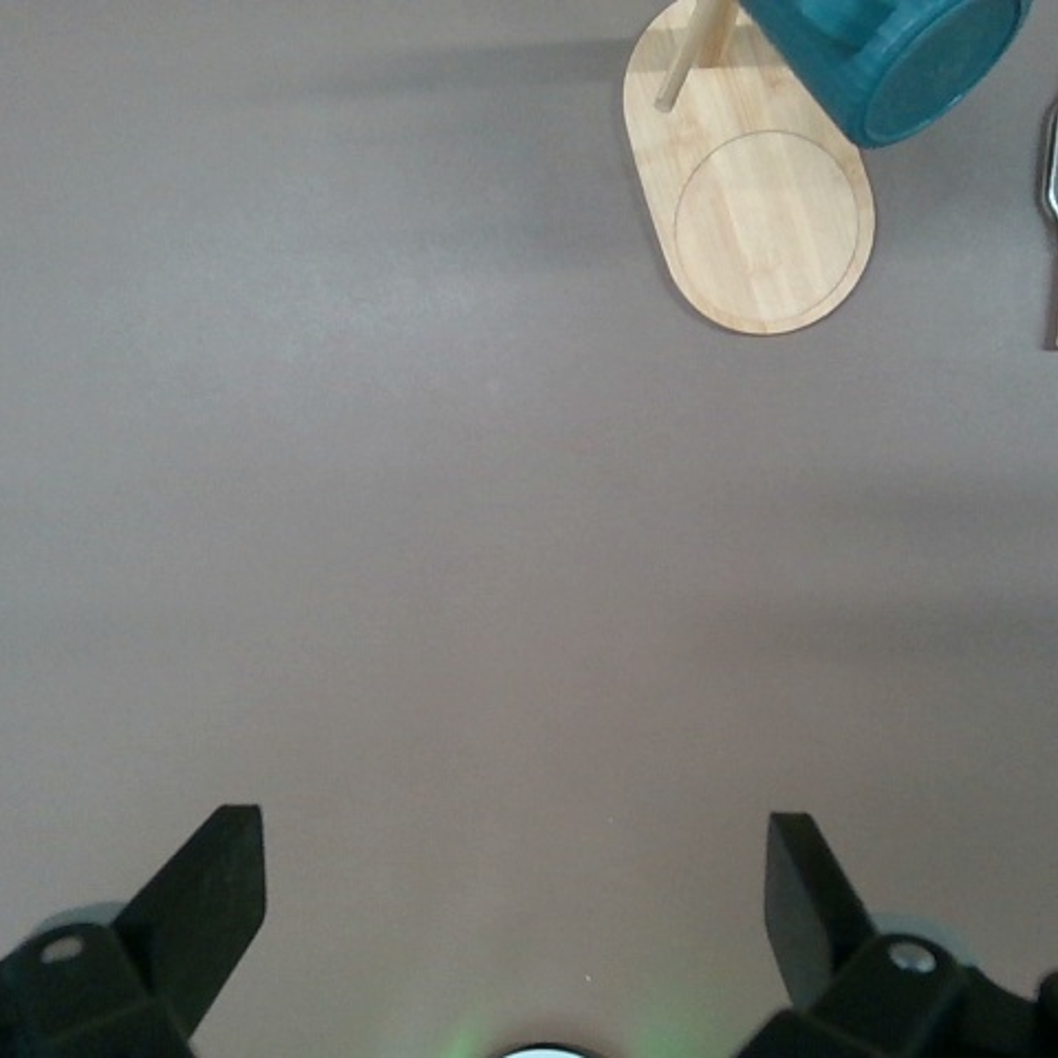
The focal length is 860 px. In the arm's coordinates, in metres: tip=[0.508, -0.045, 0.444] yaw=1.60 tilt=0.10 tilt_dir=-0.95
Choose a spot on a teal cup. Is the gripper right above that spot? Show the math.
Teal cup: pixel (884, 65)
Spot straight below the gripper: (607, 535)
Error right in the image ≈ 0.113 m
Error up in the image ≈ 0.207 m
Image right, in the arm's axes = (cos(yaw), sin(yaw)) = (cos(1.60), sin(1.60)) = (-0.029, 1.000)
Image up, in the arm's axes = (-sin(yaw), cos(yaw)) = (-1.000, -0.029)
Move = error right · image right + error up · image up = 0.113 · (-0.029, 1.000) + 0.207 · (-1.000, -0.029) = (-0.210, 0.107) m
Target = tip + move = (0.508, -0.045) + (-0.210, 0.107) = (0.298, 0.062) m
Distance to move = √((-0.210)² + 0.107²) = 0.236 m
Lined up (within 0.02 m)? 0.236 ≥ 0.02, so no
